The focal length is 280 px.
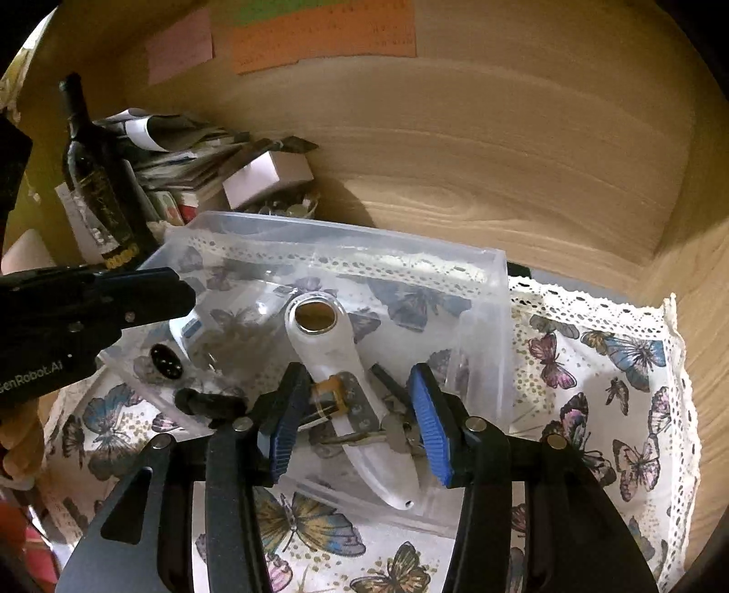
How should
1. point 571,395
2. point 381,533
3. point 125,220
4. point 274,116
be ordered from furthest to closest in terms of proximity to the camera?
point 274,116 → point 125,220 → point 571,395 → point 381,533

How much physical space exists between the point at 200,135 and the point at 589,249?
477mm

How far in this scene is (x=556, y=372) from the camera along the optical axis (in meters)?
0.175

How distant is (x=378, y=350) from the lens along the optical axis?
20.5cm

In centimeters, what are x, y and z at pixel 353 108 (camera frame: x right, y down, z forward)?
(-0.4, -19.3, 23.3)

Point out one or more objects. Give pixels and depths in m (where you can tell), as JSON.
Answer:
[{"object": "dark wine bottle", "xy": [98, 183]}, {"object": "clear plastic bin", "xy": [479, 319]}, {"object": "small battery", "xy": [329, 398], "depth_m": 0.148}, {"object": "butterfly-print cloth", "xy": [602, 365]}]

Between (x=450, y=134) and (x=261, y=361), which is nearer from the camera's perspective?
(x=261, y=361)

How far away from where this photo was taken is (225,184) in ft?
0.846

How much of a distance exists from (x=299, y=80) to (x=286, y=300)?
0.756 ft

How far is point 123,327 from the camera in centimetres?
9.4

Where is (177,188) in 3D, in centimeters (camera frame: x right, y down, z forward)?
(-18.5, -11.7, 22.9)

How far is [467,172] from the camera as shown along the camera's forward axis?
24.3 cm

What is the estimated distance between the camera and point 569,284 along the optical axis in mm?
223

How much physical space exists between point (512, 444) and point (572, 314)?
0.211 metres

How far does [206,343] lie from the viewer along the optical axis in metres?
0.188

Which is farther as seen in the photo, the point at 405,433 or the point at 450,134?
the point at 450,134

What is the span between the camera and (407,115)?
0.731ft

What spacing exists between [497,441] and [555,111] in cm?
27.0
